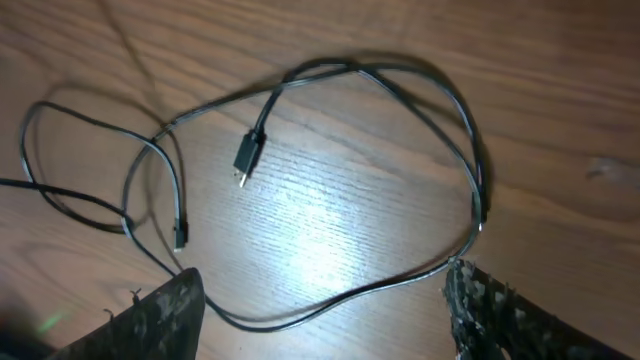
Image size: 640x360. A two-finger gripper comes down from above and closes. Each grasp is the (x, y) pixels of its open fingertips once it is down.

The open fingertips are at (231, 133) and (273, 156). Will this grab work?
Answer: Yes

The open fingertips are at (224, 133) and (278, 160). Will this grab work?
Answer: Yes

